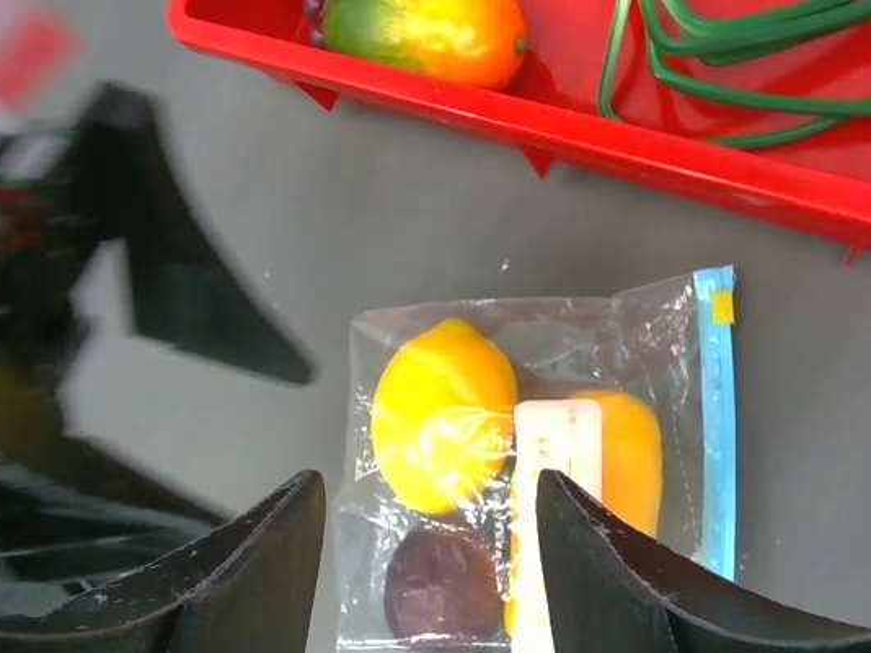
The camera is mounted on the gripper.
**The large orange-yellow fruit at [447, 390]: how wide?**
7.9cm

**how far away is the large orange-yellow fruit at [447, 390] from the camera in this shot**
28.1cm

